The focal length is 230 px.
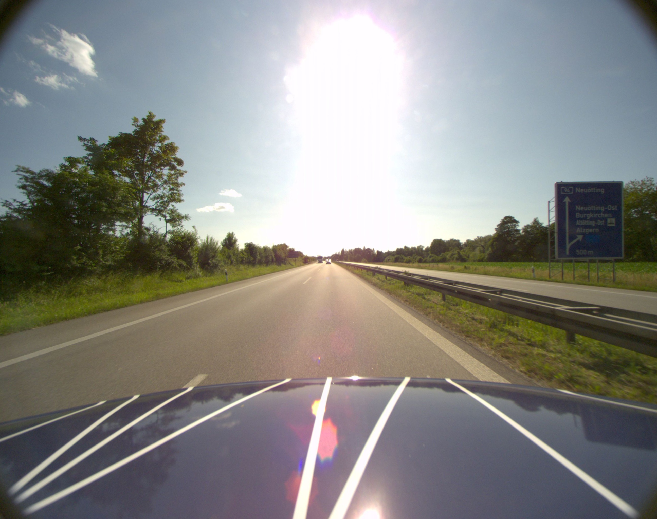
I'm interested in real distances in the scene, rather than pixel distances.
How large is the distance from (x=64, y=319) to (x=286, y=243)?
7005cm

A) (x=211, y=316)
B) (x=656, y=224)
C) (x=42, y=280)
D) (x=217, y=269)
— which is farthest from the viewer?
(x=656, y=224)

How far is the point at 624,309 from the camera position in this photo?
7395mm

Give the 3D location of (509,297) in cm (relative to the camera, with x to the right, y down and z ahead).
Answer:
(748, 146, 962)

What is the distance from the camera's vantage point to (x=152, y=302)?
10.5 meters

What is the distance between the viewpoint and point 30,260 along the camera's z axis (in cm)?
996

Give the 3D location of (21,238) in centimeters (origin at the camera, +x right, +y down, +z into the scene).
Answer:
(-1239, -97, 927)

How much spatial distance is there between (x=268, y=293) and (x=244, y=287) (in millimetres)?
4554

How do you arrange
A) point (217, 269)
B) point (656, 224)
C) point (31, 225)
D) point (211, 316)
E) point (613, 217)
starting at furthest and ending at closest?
point (656, 224) → point (217, 269) → point (613, 217) → point (31, 225) → point (211, 316)

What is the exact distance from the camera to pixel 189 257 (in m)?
19.6

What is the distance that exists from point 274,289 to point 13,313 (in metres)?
9.56

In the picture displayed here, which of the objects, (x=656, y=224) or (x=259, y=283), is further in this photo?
(x=656, y=224)

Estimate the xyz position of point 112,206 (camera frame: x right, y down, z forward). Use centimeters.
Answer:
(-1162, -295, 1235)

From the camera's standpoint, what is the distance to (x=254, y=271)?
109ft

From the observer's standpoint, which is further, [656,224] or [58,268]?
[656,224]

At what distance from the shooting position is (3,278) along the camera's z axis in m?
8.88

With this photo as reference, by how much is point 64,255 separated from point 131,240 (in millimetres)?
8865

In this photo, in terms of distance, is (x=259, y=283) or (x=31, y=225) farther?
(x=259, y=283)

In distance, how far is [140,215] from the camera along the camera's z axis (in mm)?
14070

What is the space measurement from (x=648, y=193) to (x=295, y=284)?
7667cm

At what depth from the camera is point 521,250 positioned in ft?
241

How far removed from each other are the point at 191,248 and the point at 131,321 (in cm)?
1464

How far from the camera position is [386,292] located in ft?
35.3
